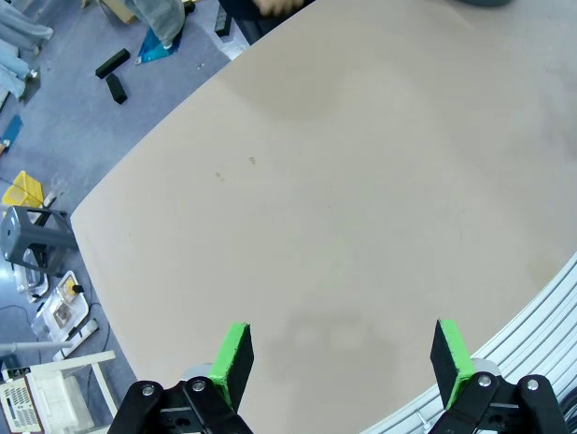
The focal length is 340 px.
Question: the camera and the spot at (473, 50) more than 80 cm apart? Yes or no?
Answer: No.

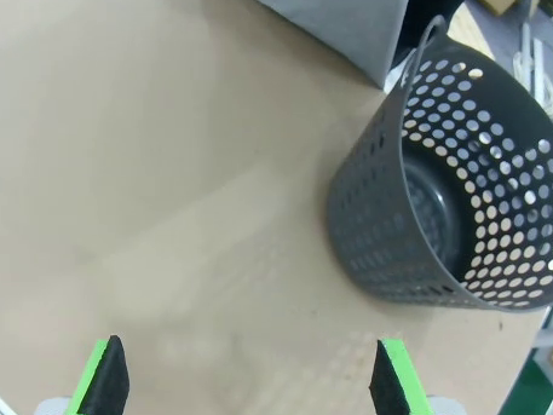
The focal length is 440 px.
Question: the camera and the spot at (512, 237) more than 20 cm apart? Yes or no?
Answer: Yes.

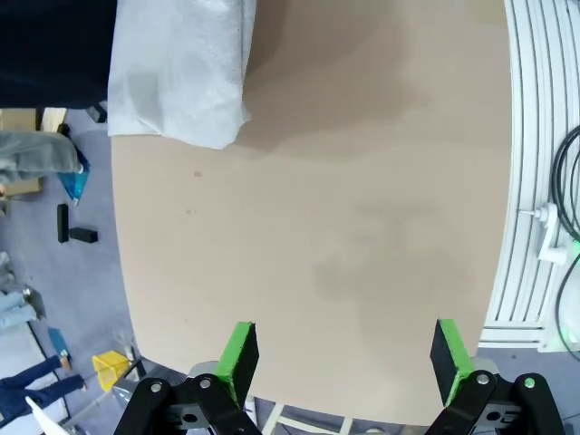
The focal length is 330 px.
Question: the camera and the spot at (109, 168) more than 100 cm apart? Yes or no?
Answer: Yes.

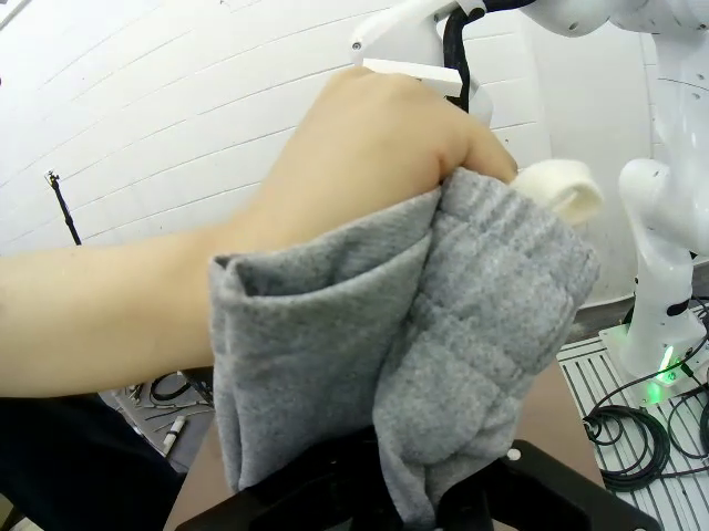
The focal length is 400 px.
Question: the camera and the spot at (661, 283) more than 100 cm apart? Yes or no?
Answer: No.

